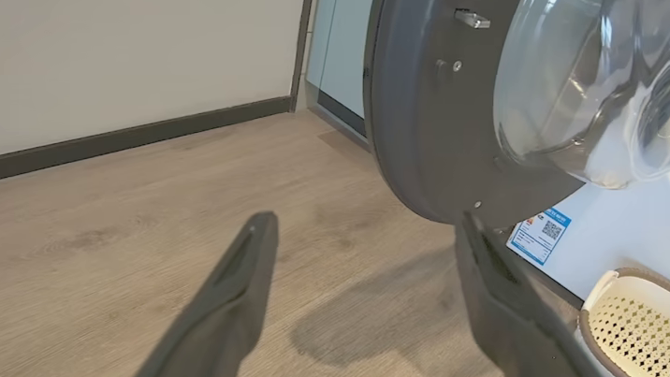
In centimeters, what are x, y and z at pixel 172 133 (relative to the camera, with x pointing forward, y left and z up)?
(102.8, 35.4, 12.0)

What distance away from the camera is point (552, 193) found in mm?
503

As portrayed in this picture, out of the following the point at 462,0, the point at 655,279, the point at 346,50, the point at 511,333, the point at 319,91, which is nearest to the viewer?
the point at 511,333

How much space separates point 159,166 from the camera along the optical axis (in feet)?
3.13

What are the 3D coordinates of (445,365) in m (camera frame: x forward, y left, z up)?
(0.659, -0.158, -0.253)

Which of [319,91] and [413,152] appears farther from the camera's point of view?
[319,91]

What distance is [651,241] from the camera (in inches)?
25.09

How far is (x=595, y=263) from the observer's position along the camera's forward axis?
721mm

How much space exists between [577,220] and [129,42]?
0.84m

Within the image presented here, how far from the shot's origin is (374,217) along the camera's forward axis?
910mm

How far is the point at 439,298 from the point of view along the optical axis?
0.76 meters

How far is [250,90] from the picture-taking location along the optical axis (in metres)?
1.10

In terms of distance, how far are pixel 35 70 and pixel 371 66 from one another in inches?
28.52

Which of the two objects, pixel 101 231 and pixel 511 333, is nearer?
pixel 511 333

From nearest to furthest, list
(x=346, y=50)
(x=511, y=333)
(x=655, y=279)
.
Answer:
(x=511, y=333), (x=655, y=279), (x=346, y=50)

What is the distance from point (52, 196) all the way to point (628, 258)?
0.96 metres

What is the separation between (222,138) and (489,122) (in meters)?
0.80

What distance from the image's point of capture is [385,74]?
11.96 inches

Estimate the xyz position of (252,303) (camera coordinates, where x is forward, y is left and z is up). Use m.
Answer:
(0.089, 0.015, -0.022)

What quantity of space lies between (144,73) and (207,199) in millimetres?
280

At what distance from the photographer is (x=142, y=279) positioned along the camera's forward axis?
28.49 inches

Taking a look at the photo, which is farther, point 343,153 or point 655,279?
point 343,153

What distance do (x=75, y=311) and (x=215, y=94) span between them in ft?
1.80
